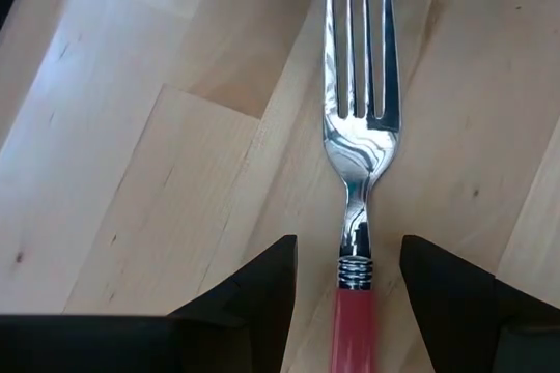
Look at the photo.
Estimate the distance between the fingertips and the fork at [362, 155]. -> 1.2 inches
